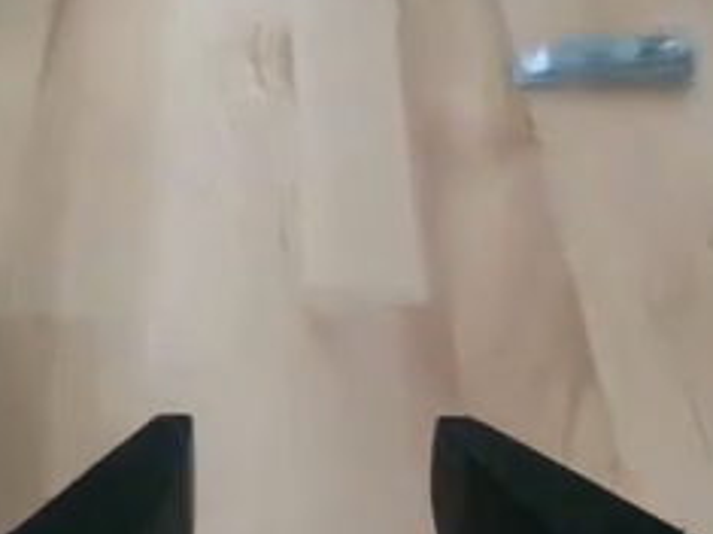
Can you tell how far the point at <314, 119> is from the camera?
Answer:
around 0.362 m
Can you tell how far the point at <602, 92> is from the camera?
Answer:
around 0.413 m
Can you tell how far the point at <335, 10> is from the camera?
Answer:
around 0.407 m
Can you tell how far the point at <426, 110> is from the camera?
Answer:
around 0.380 m
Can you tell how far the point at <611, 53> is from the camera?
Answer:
around 0.411 m
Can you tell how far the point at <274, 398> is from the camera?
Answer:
around 0.282 m
